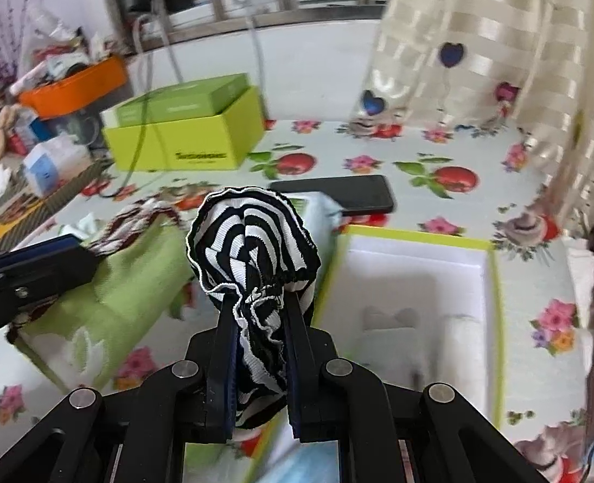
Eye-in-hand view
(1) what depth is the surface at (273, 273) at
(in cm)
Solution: 11.6 cm
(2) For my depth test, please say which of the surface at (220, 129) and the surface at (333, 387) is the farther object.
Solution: The surface at (220, 129)
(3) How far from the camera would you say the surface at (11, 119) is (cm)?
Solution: 59.5 cm
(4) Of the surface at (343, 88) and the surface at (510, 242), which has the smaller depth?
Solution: The surface at (510, 242)
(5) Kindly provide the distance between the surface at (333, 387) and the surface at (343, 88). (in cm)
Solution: 56.3 cm
